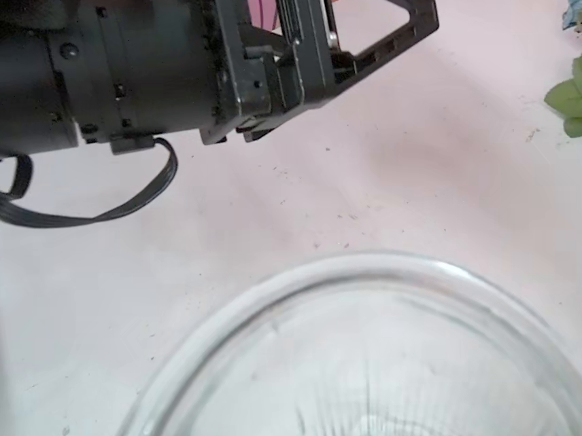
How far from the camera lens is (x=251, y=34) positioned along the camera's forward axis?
180 millimetres

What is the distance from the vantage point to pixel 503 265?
326mm

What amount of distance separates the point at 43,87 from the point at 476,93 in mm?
382

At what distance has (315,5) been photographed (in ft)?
0.537

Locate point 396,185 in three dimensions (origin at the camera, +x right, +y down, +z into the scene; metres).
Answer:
(0.093, -0.027, 0.389)

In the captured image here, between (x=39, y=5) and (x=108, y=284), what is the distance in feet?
0.830

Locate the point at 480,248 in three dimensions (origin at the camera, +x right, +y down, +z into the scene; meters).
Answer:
(0.149, 0.023, 0.338)

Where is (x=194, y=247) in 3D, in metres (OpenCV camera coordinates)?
(-0.075, 0.022, 0.395)

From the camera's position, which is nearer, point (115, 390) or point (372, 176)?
point (115, 390)

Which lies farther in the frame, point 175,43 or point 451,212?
point 451,212

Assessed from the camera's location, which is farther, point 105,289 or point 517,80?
point 517,80

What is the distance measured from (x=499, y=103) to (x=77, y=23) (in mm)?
372

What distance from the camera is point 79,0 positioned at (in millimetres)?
170

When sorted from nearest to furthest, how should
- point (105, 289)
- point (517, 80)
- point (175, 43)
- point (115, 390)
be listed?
point (175, 43) → point (115, 390) → point (105, 289) → point (517, 80)

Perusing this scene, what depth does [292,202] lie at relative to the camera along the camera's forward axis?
0.401 meters

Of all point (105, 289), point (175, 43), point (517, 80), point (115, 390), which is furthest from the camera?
point (517, 80)

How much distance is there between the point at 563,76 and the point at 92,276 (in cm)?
47.1

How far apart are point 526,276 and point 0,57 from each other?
0.322 metres

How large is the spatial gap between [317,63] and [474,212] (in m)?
0.243

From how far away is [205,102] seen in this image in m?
0.203

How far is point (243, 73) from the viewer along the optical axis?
0.582 feet

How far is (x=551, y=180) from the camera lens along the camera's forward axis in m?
0.358

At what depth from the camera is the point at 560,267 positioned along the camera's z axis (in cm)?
31.5
